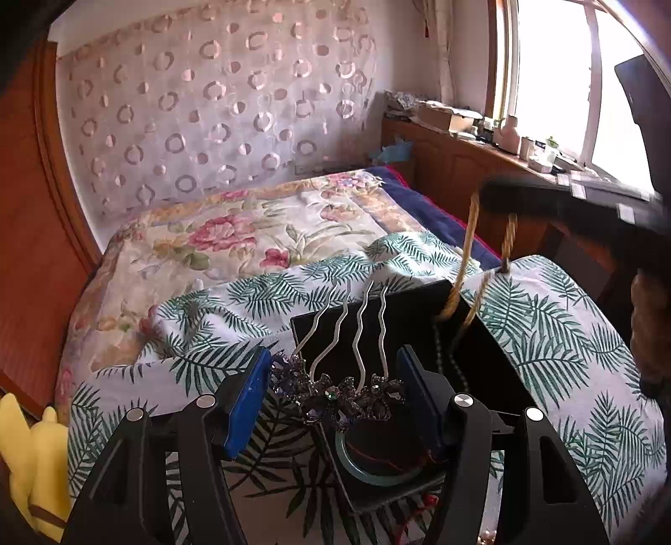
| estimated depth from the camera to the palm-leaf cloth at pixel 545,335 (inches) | 8.4 |
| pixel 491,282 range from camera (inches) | 10.8 |
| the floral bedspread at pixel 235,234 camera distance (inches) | 34.3 |
